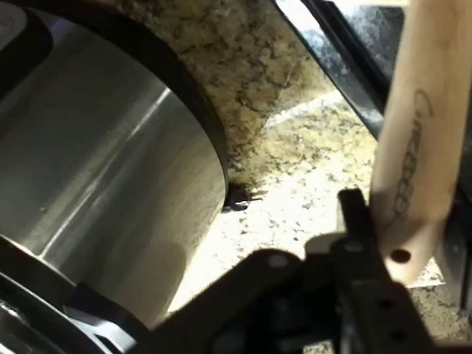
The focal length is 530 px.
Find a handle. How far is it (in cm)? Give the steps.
Pixel: (417, 157)
Opposite edges: (391, 89), (467, 102)
Size in pixels = √((467 − 391)² + (102 − 89)²) = 77 px
Physical size ≈ 2.1 cm
Distance from the camera = focal length × physical size / size in pixels = 530 × 2.1 / 77 = 14.5 cm
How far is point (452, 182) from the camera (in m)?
0.151
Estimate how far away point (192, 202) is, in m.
0.357
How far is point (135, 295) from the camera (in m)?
0.306
